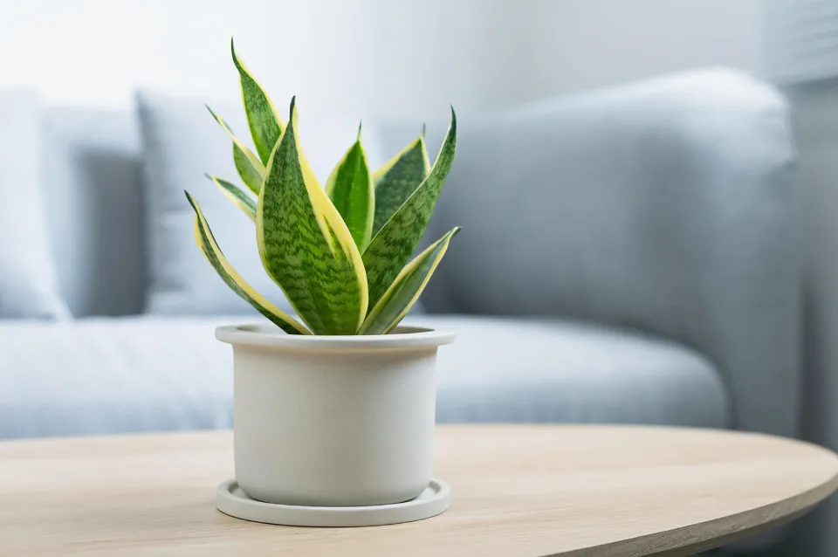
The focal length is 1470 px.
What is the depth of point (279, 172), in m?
0.939
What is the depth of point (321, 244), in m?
0.944
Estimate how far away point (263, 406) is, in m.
0.962
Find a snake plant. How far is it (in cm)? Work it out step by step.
Pixel: (330, 224)
Opposite edges: (212, 114), (422, 290)
Apparent span = √((422 - 212)² + (290 - 114)²) = 274 px
Real span ≈ 18.2 cm
Depth = focal length × real span / apparent span = 1470 × 18.2 / 274 = 97.6 cm
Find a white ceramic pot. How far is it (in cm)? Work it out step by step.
Pixel: (333, 415)
Opposite edges: (233, 413), (434, 416)
Apparent span = √((434 - 233)² + (416 - 413)²) = 201 px
Real span ≈ 13.1 cm
Depth = focal length × real span / apparent span = 1470 × 13.1 / 201 = 95.8 cm
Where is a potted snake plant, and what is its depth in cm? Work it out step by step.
Pixel: (343, 325)
Opposite edges: (231, 45), (343, 503)
Apparent span = √((343 - 231)² + (503 - 45)²) = 471 px
Real span ≈ 30.9 cm
Depth = focal length × real span / apparent span = 1470 × 30.9 / 471 = 96.4 cm
